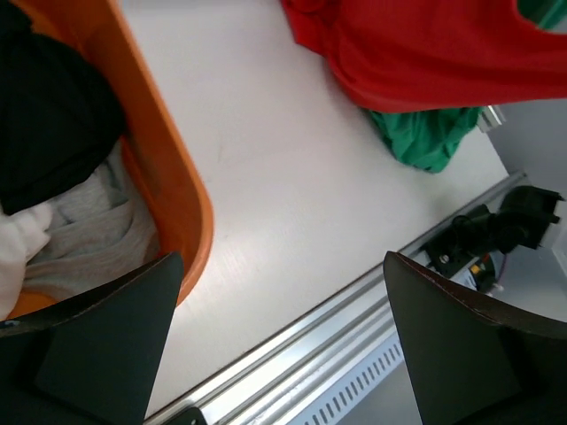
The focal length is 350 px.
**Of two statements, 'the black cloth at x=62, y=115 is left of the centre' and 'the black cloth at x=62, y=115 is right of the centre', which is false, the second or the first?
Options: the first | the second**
the second

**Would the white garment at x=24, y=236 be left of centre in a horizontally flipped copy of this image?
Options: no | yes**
no

